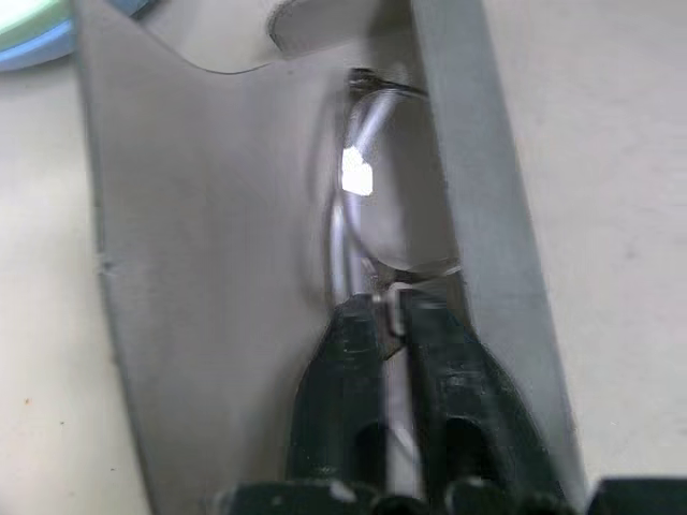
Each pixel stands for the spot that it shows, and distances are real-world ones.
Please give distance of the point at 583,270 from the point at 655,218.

~25 mm

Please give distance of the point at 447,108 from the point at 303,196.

~49 mm

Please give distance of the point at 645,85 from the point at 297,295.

~120 mm

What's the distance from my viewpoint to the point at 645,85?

~124 mm

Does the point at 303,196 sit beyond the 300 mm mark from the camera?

no

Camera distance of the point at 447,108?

~105 mm

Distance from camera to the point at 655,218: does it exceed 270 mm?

no

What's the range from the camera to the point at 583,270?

~122 mm

